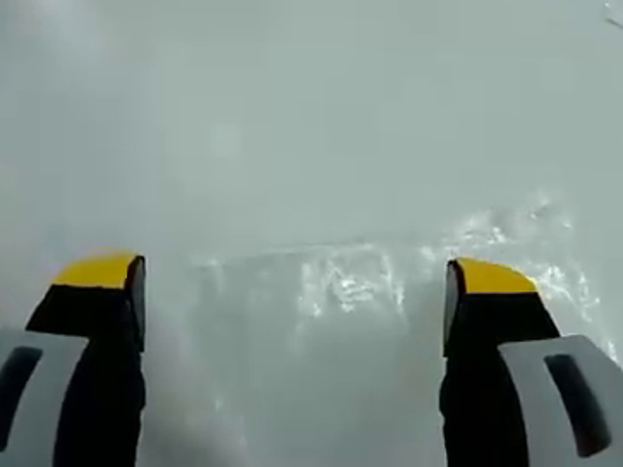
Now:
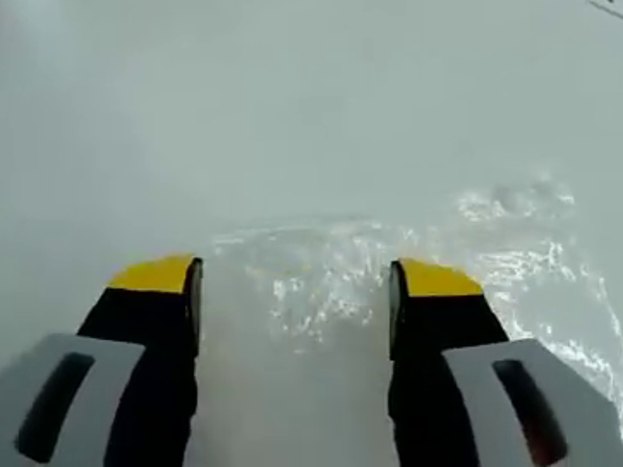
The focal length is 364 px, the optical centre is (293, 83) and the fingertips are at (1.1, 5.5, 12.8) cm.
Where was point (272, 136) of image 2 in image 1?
[292, 152]
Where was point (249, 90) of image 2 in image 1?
[272, 105]
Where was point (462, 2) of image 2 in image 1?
[481, 22]
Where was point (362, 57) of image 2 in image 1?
[382, 76]
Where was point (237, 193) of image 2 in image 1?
[258, 206]
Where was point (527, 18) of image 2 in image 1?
[544, 38]
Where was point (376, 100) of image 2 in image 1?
[393, 120]
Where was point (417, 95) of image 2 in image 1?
[432, 116]
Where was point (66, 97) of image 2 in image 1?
[90, 104]
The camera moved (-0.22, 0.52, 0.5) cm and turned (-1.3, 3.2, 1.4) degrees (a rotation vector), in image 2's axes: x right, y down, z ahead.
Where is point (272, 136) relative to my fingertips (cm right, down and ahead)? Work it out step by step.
Same point in image 1: (292, 152)
Lens distortion: small
Corrected for the turn = (292, 152) rotated by (1.3, -3.2, -1.4) degrees = (273, 144)
Disparity in y = 144 - 136 = 8 px, too small to triangulate
Depth ≈ 17.9 cm
Right of the camera = (x - centre x) × depth / focal length = (272 - 293) × 17.9 / 364 = -1.0 cm
Down from the camera = (y - centre y) × depth / focal length = (136 - 83) × 17.9 / 364 = 2.6 cm
From the fingertips = (right, down, depth) - fingertips = (-1.0, 2.6, 17.9) - (1.1, 5.5, 12.8) = (-2.1, -2.9, 5.1) cm
Would closing now pinch that exact spot? no
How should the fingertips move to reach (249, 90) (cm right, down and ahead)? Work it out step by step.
Same point in image 1: (272, 105)
Lens distortion: small
Corrected for the turn = (272, 105) rotated by (1.3, -3.2, -1.4) degrees = (252, 98)
Disparity in y = 98 - 90 = 8 px, too small to triangulate
Depth ≈ 20.6 cm
Right of the camera = (x - centre x) × depth / focal length = (249 - 293) × 20.6 / 364 = -2.5 cm
Down from the camera = (y - centre y) × depth / focal length = (90 - 83) × 20.6 / 364 = 0.4 cm
From the fingertips = (right, down, depth) - fingertips = (-2.5, 0.4, 20.6) - (1.1, 5.5, 12.8) = (-3.6, -5.1, 7.8) cm
Would closing now pinch that exact spot? no
